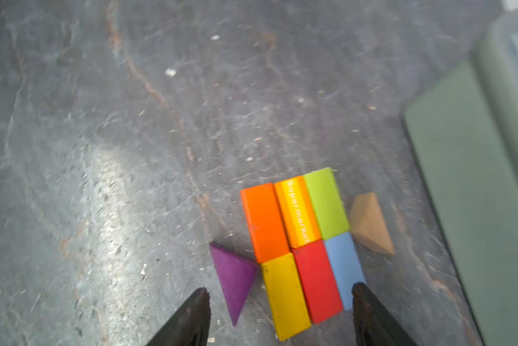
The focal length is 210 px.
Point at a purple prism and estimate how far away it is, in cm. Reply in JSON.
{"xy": [236, 269], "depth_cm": 16.3}
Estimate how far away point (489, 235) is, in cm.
20.8
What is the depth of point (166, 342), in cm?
6.6
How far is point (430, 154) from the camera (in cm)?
24.7
